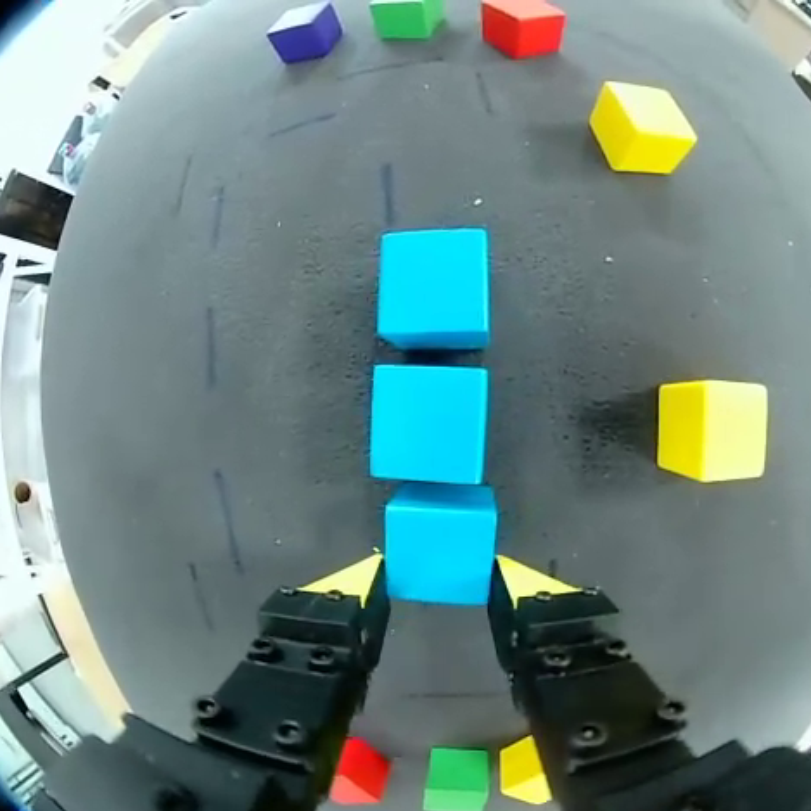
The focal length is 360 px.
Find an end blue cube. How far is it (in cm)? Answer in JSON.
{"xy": [438, 540], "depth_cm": 9.4}
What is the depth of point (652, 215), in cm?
11.0
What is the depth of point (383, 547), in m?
0.127
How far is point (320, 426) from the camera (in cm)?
12.7
